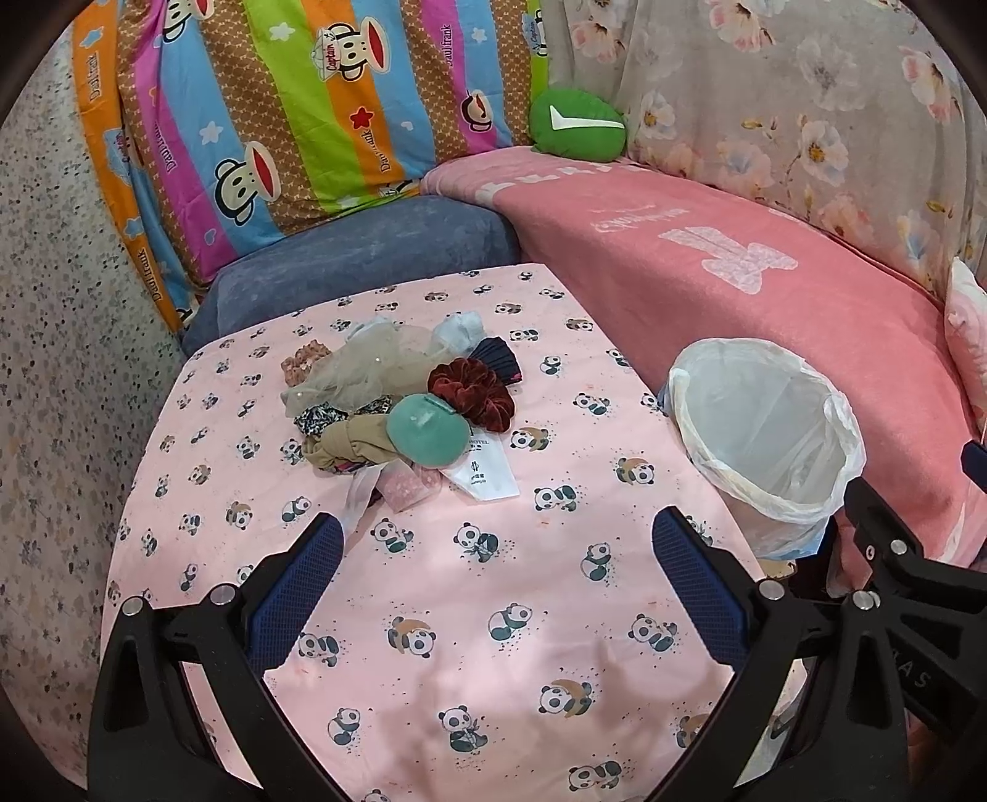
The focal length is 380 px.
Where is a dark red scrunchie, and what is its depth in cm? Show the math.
Position in the image: (471, 392)
Opposite edges: (440, 365), (511, 418)
Size in the image = sqrt((511 - 440)**2 + (418 - 365)**2) = 89 px
Actual size ~ 8.2 cm
Distance from the camera = focal length * actual size / size in the image = 380 * 8.2 / 89 = 35.0 cm
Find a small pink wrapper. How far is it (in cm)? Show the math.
Position in the image: (406, 487)
Opposite edges: (398, 461), (418, 503)
Size in the image = sqrt((418 - 398)**2 + (503 - 461)**2) = 47 px
Actual size ~ 3.9 cm
Distance from the camera = focal length * actual size / size in the image = 380 * 3.9 / 47 = 31.5 cm
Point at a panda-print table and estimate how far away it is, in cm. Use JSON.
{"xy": [468, 617], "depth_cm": 24.1}
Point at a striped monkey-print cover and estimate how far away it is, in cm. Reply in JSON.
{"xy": [296, 111], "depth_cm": 65.9}
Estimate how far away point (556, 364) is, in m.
0.427
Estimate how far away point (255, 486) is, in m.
0.330
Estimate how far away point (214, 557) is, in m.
0.271
